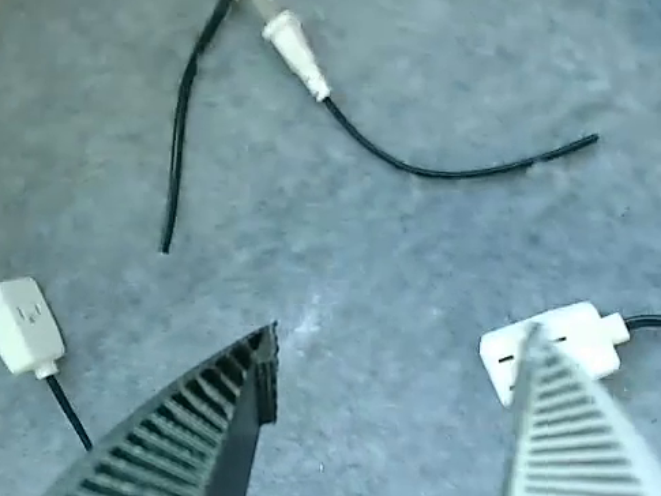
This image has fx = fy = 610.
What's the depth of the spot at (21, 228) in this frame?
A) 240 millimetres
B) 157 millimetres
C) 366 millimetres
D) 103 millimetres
C
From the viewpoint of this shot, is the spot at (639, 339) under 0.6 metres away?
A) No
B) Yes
B
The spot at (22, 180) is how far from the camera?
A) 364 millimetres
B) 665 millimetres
A
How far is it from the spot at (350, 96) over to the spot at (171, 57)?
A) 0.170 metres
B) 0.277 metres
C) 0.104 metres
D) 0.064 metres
C
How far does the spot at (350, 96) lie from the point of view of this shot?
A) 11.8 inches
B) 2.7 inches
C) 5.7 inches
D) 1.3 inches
A
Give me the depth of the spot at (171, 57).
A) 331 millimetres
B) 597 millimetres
A
